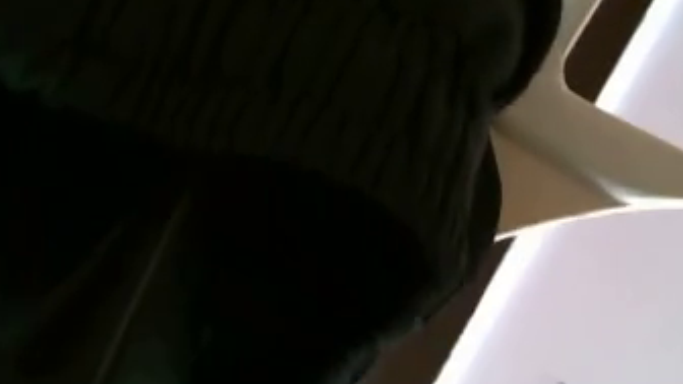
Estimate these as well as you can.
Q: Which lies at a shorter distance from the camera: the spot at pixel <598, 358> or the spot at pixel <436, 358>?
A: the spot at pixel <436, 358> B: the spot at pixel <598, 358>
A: B: the spot at pixel <598, 358>
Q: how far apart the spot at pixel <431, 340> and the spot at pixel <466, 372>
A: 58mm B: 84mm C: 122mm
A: A: 58mm
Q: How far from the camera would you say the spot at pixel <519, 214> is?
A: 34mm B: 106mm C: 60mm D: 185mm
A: D: 185mm
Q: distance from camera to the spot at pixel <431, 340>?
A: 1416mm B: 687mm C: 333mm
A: B: 687mm
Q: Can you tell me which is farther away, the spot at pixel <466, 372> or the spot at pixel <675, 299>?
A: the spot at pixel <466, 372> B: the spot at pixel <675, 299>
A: A: the spot at pixel <466, 372>
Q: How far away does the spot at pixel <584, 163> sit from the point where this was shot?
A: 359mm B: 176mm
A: B: 176mm
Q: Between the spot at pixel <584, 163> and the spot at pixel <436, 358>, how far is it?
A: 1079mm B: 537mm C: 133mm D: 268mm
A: B: 537mm
